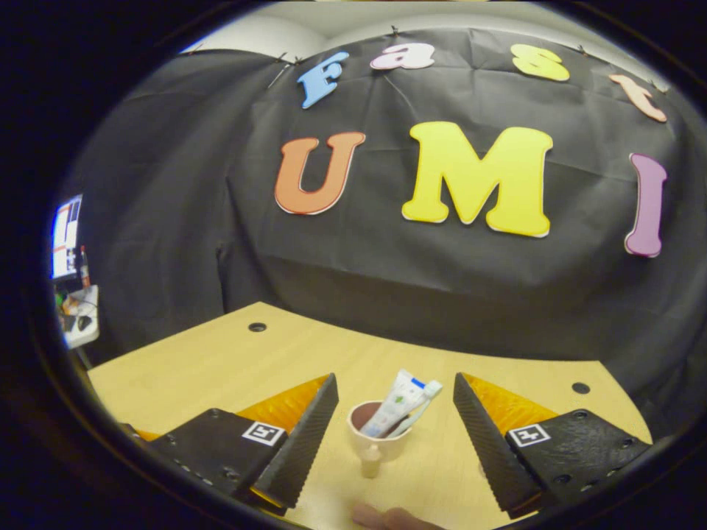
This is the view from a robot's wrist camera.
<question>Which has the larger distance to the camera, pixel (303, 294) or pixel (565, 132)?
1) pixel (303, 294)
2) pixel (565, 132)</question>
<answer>1)</answer>
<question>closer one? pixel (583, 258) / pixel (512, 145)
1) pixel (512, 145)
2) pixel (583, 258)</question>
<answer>2)</answer>
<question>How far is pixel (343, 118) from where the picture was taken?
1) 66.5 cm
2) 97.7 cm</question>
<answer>1)</answer>
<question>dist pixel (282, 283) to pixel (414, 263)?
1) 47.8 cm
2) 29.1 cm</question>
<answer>1)</answer>
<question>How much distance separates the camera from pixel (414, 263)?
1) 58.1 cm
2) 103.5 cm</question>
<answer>1)</answer>
